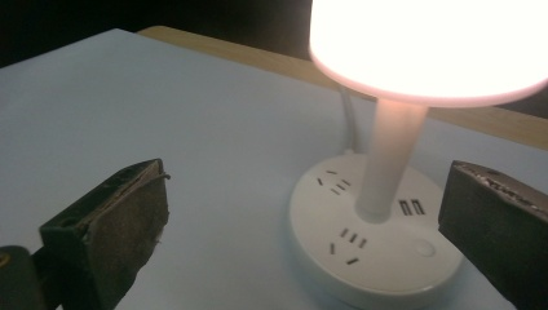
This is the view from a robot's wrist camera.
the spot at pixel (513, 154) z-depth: 262 millimeters
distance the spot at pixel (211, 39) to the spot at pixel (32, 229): 438 millimeters
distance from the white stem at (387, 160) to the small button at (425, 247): 66 millimeters
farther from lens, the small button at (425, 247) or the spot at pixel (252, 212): the spot at pixel (252, 212)
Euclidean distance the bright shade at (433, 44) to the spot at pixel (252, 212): 177 millimeters
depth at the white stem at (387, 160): 150 millimeters
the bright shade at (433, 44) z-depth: 93 millimeters
